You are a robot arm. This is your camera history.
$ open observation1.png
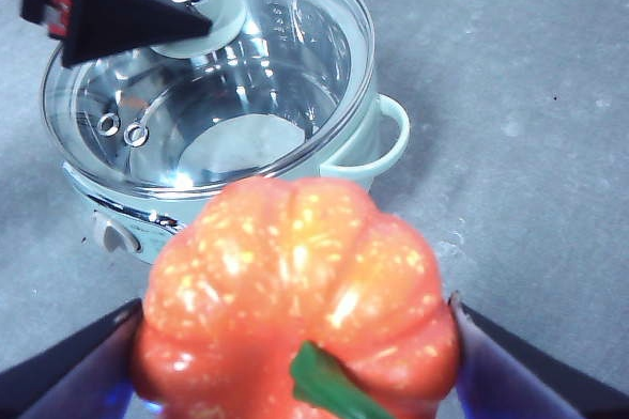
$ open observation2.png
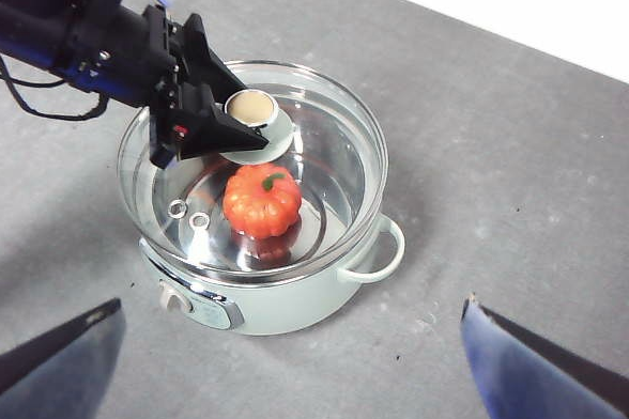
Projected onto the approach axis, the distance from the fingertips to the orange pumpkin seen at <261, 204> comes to 33 cm.
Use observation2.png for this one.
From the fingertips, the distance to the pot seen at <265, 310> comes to 30 cm.
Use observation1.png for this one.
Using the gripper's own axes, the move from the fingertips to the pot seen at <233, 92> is 6 cm left, 2 cm up and 38 cm forward.
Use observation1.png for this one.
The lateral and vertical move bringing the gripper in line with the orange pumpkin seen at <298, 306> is 0 cm right and 2 cm up.
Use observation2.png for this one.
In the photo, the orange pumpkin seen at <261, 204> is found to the left of the gripper.
